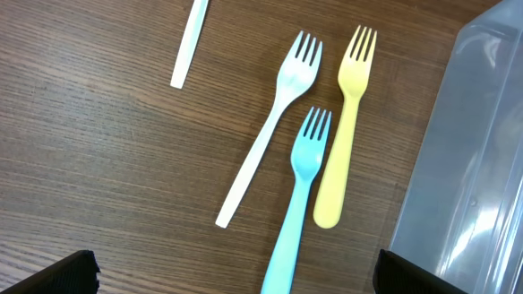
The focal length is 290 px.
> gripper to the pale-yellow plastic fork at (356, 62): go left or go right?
Right.
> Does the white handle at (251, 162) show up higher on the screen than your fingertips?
Yes.
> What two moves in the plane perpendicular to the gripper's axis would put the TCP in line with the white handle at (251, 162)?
0.012 meters to the right and 0.028 meters down.
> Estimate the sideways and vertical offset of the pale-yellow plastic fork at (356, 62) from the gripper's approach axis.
0.097 meters to the right and 0.042 meters up.
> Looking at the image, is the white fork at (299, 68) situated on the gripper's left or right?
Right.
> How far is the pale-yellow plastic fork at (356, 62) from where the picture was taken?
Roughly 0.233 meters.
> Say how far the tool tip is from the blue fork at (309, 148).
Roughly 0.152 meters.
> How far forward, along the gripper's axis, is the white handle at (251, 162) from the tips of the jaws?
Roughly 0.132 meters.
